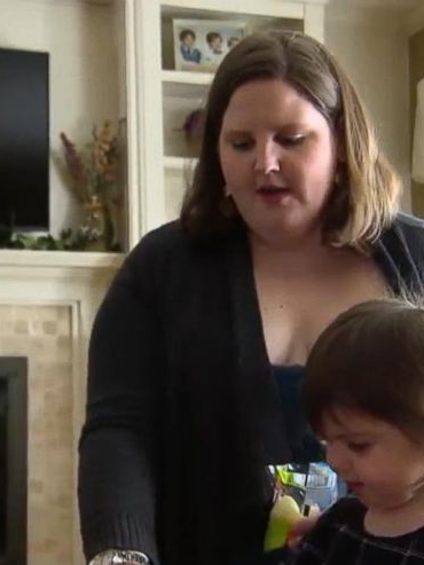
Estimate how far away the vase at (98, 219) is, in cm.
308.2
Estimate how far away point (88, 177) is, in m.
3.092
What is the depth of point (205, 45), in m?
3.219
